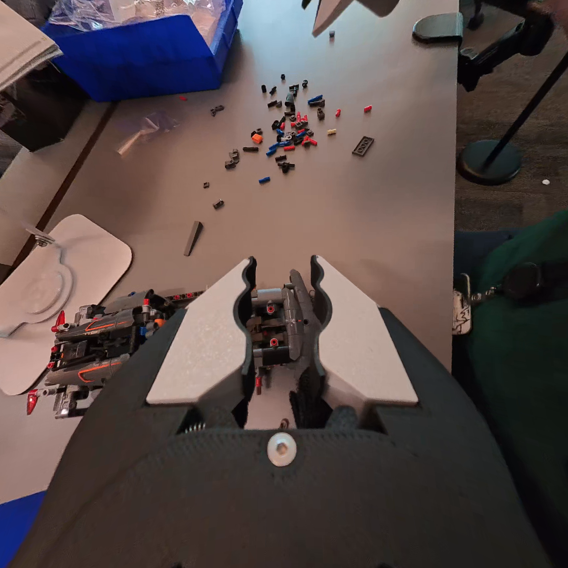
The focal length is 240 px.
[INFO] depth reading for the grey table at <353, 215> (inches): 11.5
[INFO] the long grey wedge at <193, 238> camera range (inches): 12.4
[INFO] distance from the orange brick at <257, 138> to the long grey wedge at <193, 238> (inches): 7.1
[INFO] deeper object, the small dark plate at <362, 146> vs point <117, 385>: small dark plate at <362, 146>
